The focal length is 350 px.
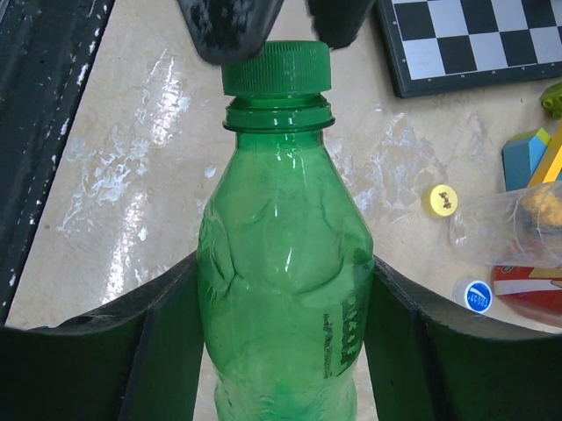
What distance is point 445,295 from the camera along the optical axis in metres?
0.31

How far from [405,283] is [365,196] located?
208mm

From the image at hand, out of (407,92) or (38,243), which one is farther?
(407,92)

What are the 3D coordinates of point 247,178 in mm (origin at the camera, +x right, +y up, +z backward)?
(-11, 10, -97)

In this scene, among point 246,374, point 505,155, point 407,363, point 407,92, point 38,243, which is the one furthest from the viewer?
point 505,155

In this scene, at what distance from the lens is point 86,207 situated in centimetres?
25.5

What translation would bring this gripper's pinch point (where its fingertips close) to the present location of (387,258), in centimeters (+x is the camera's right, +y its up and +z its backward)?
(8.9, -1.9, -15.4)

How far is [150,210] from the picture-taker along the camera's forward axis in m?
0.26

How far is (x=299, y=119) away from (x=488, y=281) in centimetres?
30.7

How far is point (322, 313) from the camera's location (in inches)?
3.86

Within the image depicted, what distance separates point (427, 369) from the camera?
0.235 feet

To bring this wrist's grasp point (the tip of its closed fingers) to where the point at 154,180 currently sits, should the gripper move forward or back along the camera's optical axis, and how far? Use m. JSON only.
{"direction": "forward", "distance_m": 0.118}

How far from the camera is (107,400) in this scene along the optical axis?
6.4cm

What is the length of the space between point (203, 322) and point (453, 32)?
0.34 meters

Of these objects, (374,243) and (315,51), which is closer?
(315,51)

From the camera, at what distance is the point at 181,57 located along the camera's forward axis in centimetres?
28.0

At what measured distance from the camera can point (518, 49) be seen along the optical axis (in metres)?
0.33

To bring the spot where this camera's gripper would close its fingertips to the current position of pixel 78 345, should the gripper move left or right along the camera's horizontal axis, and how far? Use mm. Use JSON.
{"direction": "left", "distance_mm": 31}

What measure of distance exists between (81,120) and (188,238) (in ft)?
0.39

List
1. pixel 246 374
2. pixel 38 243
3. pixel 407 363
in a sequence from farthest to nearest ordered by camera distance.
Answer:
pixel 38 243 > pixel 246 374 > pixel 407 363

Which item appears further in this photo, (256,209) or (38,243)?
(38,243)

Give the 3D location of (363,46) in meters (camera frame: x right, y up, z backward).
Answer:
(0.070, 0.157, -0.318)

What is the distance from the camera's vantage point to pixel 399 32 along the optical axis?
30.4 cm

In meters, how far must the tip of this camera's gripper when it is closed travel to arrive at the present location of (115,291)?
0.17

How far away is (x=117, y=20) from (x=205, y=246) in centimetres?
25.8

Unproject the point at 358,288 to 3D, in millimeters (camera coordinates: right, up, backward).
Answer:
(22, -22, -107)

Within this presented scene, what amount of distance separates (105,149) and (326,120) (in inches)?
8.81
